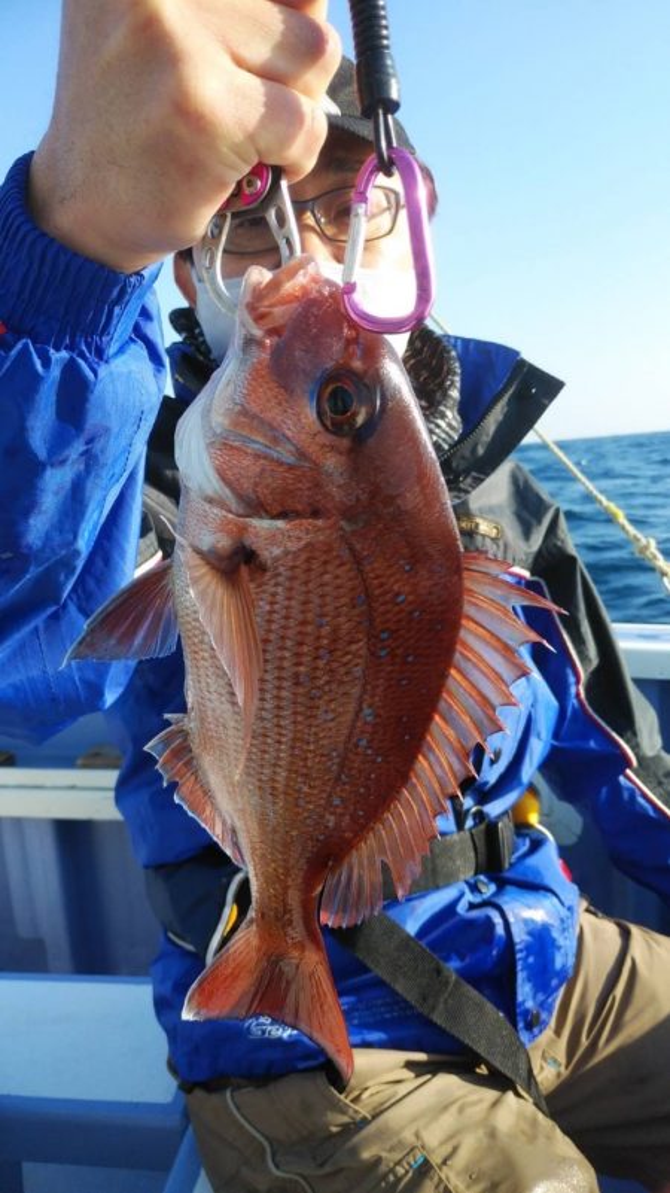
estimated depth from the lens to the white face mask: 70.2 cm
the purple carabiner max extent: 6.6 cm
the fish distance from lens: 48.8 cm
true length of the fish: 32.7 cm
